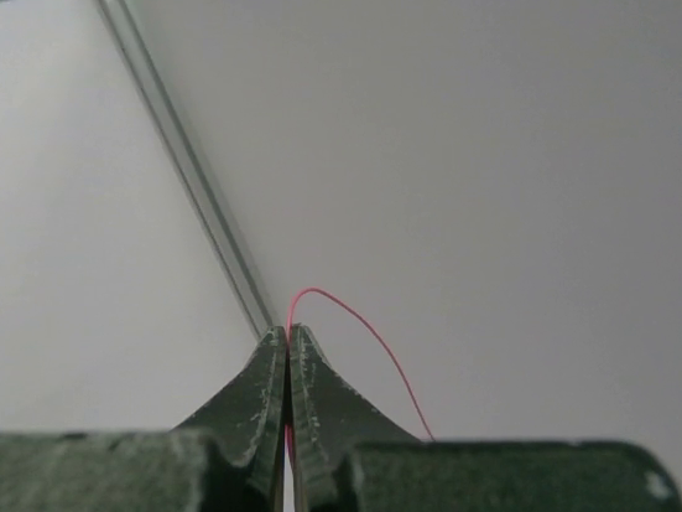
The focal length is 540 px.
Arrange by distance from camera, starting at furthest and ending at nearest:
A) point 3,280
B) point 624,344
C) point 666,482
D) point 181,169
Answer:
point 181,169
point 3,280
point 624,344
point 666,482

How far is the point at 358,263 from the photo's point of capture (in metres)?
0.501

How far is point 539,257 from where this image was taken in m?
0.377

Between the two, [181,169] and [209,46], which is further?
[181,169]

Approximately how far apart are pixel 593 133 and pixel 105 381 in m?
0.498

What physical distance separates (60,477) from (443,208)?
399mm

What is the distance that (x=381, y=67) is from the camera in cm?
40.4

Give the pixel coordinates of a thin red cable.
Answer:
(312, 289)

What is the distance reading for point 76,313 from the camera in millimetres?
534

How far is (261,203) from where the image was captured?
56.8 cm

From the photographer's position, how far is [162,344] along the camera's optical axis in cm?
58.9

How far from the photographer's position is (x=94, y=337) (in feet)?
1.781

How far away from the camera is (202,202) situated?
0.611 metres

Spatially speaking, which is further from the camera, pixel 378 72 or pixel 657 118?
pixel 378 72

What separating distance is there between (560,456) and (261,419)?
0.182 ft

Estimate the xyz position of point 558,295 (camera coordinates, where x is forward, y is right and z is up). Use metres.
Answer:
(0.377, 0.147, -0.027)

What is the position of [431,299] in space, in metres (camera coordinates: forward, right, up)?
(0.456, 0.074, -0.037)

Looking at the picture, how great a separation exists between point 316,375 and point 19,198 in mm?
527
